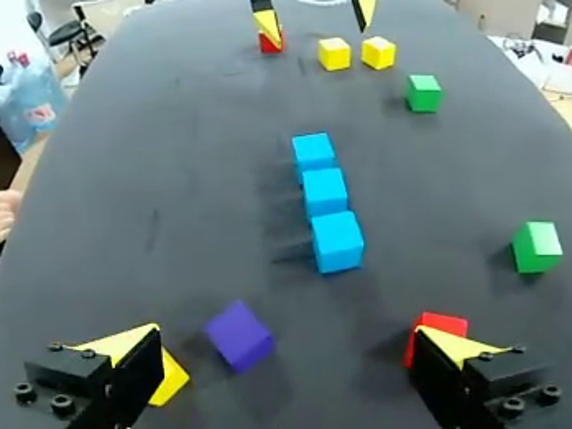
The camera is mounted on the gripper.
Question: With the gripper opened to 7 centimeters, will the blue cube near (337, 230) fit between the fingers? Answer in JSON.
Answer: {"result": true}

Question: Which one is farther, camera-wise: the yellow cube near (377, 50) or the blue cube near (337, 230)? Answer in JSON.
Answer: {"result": "yellow cube"}

